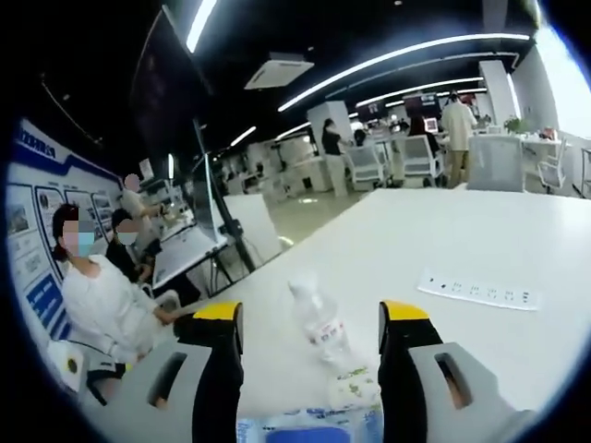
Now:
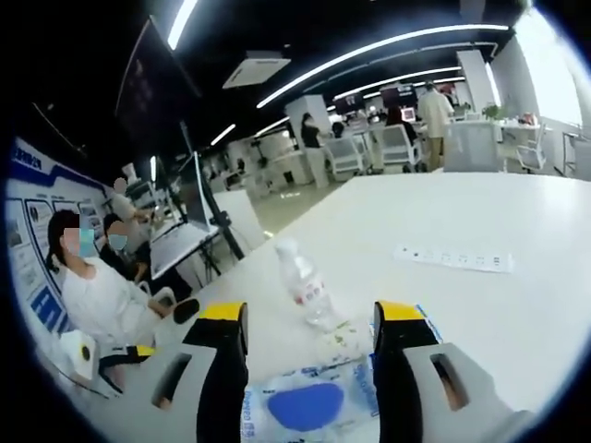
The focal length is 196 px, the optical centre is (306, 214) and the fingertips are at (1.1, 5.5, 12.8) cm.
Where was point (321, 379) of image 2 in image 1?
[327, 422]
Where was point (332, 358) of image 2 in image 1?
[344, 406]
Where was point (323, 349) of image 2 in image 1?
[336, 396]
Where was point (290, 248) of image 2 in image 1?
[307, 286]
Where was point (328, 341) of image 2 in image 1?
[341, 387]
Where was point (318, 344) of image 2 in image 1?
[331, 390]
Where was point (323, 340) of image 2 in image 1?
[336, 386]
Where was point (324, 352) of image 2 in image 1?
[336, 399]
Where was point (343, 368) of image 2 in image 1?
[354, 414]
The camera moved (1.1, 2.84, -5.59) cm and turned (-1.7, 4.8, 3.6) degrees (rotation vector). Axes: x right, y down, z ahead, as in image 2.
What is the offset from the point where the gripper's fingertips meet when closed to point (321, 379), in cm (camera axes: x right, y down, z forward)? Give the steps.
Match in image 1: (327, 422)
Lens distortion: too large to triangulate
Estimated depth ≈ 20.7 cm
Right of the camera ≈ 2.2 cm
Down from the camera ≈ 23.9 cm
From the fingertips = (right, down, depth) - fingertips = (2.2, 23.9, 20.7) - (1.1, 5.5, 12.8) = (1.1, 18.4, 7.9) cm
Would the fingertips close on that exact spot? no
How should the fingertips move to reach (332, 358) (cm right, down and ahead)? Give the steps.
Match in image 1: (344, 406)
Lens distortion: too large to triangulate
Estimated depth ≈ 20.7 cm
Right of the camera ≈ 3.5 cm
Down from the camera ≈ 19.1 cm
From the fingertips = (right, down, depth) - fingertips = (3.5, 19.1, 20.7) - (1.1, 5.5, 12.8) = (2.4, 13.6, 7.9) cm
Would the fingertips close on that exact spot? no
